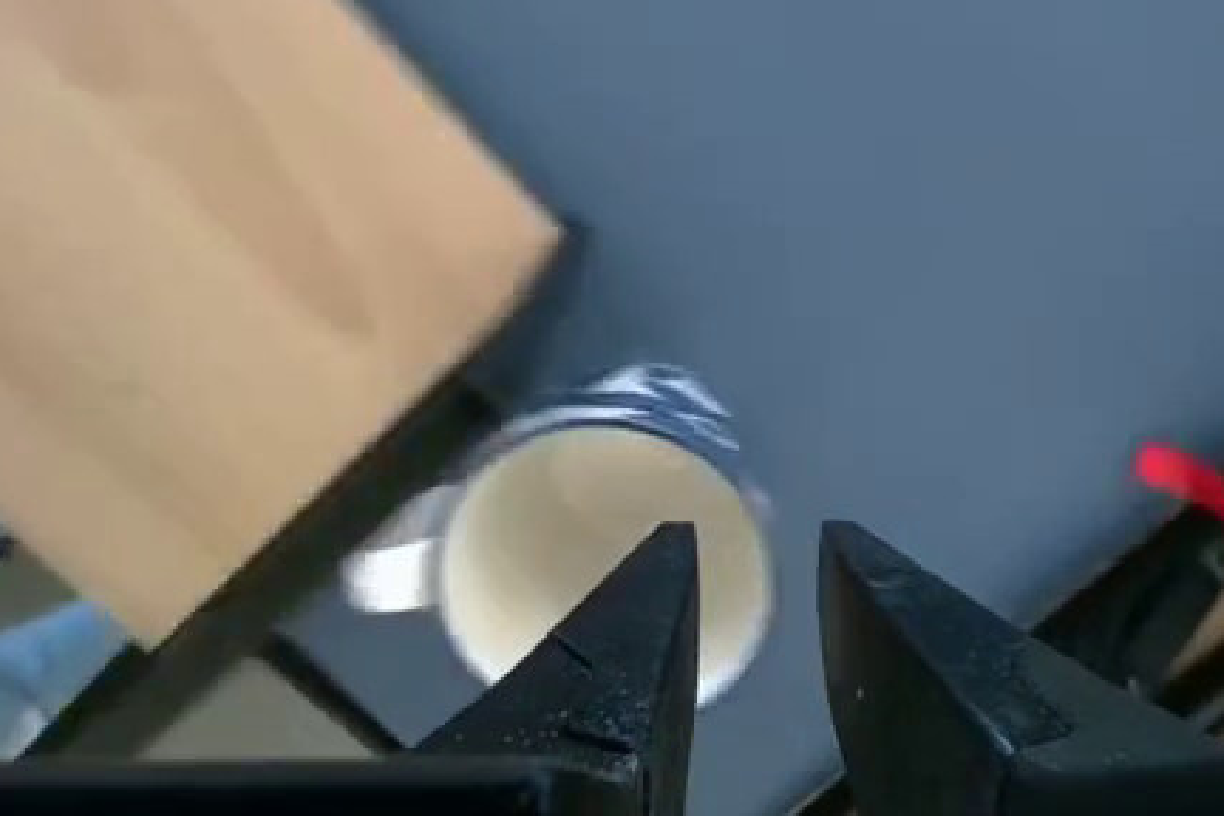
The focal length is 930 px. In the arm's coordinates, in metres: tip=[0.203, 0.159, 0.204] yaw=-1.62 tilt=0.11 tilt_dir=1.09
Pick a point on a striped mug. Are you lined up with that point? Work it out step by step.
Striped mug: at (568, 548)
Spot straight below the gripper: (784, 276)
Gap right in the picture ≈ -0.052 m
Gap up in the picture ≈ -0.053 m
Picture right, in the arm's axes = (cos(yaw), sin(yaw)) = (cos(-1.62), sin(-1.62)) = (-0.049, -0.999)
Picture up, in the arm's axes = (-sin(yaw), cos(yaw)) = (0.999, -0.049)
Move = gap right * picture right + gap up * picture up = -0.052 * (-0.049, -0.999) + (-0.053) * (0.999, -0.049) = (-0.050, 0.055) m
Target = tip + move = (0.203, 0.159) + (-0.050, 0.055) = (0.153, 0.214) m
Length of the move = sqrt((-0.050)^2 + 0.055^2) = 0.074 m
Lined up (within 0.02 m)? 0.074 >= 0.02, so no
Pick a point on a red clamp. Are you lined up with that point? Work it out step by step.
Red clamp: at (1191, 488)
Spot straight below the gripper: (784, 276)
Gap right in the picture ≈ 0.144 m
Gap up in the picture ≈ -0.071 m
Picture right, in the arm's axes = (cos(yaw), sin(yaw)) = (cos(-1.62), sin(-1.62)) = (-0.049, -0.999)
Picture up, in the arm's axes = (-sin(yaw), cos(yaw)) = (0.999, -0.049)
Move = gap right * picture right + gap up * picture up = 0.144 * (-0.049, -0.999) + (-0.071) * (0.999, -0.049) = (-0.078, -0.140) m
Target = tip + move = (0.203, 0.159) + (-0.078, -0.140) = (0.125, 0.019) m
Length of the move = sqrt((-0.078)^2 + (-0.140)^2) = 0.160 m
Lined up (within 0.02 m)? 0.160 >= 0.02, so no
